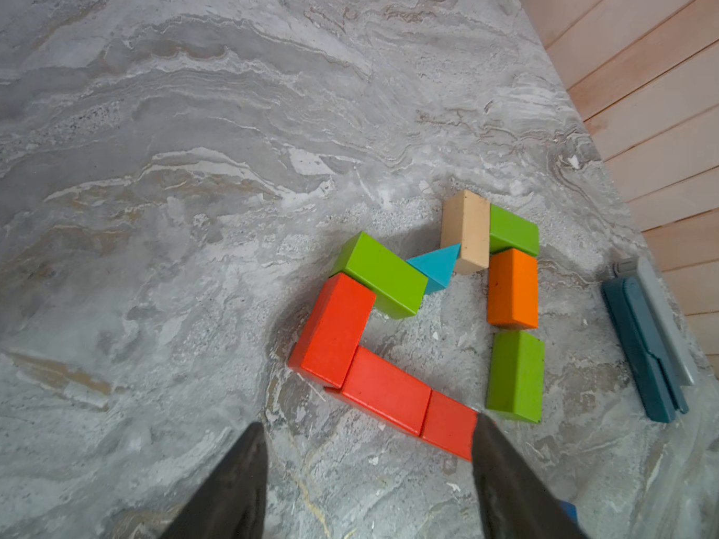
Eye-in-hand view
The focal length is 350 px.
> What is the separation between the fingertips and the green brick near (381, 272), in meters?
about 0.14 m
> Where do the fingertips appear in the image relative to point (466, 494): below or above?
above
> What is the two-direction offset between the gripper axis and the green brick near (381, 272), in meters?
0.01 m right, then 0.04 m down
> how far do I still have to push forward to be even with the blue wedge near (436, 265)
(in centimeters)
about 16 cm
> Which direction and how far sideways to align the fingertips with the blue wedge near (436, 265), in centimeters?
5 cm right
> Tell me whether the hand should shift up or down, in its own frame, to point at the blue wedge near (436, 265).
down
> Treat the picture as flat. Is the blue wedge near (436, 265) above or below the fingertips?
above
